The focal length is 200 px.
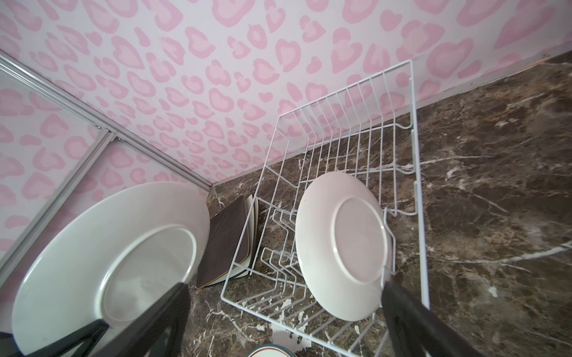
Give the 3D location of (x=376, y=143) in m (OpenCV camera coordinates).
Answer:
(0.217, -0.078, 0.472)

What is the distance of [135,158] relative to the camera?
0.738 m

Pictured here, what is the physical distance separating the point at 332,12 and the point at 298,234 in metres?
0.378

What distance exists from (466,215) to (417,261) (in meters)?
0.100

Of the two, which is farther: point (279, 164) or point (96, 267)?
point (279, 164)

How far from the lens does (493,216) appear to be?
0.289 meters

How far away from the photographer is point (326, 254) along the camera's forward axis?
0.814 ft

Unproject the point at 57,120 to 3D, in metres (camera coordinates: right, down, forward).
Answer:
(-0.678, -0.165, 0.598)

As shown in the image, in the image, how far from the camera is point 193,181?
88.1cm

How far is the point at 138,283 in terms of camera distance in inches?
8.31

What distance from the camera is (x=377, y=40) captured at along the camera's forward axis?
391 mm

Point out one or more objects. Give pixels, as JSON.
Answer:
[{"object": "cream square plates", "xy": [252, 216]}]

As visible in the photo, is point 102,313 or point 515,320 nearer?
point 102,313

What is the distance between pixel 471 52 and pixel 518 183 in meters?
0.252

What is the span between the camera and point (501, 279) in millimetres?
256

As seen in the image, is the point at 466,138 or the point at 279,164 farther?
the point at 279,164

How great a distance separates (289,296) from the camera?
1.382 feet

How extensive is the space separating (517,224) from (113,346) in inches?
16.75
